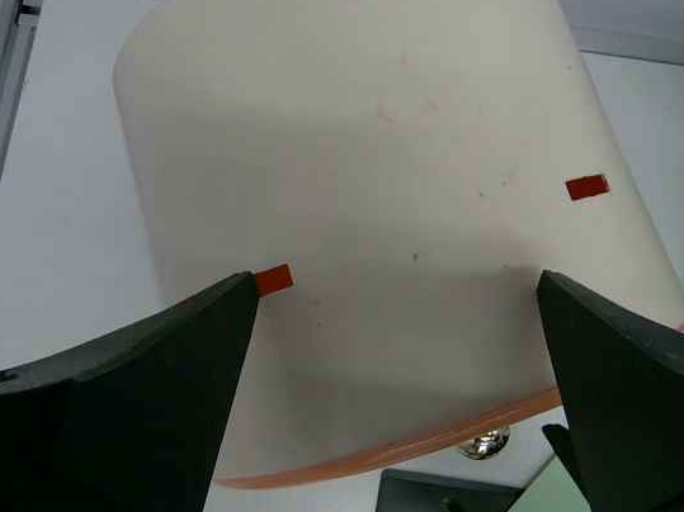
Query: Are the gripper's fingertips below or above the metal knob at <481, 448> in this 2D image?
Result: Above.
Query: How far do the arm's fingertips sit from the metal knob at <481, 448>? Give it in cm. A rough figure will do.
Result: 28 cm.
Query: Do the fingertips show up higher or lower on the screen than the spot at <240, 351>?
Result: Higher.
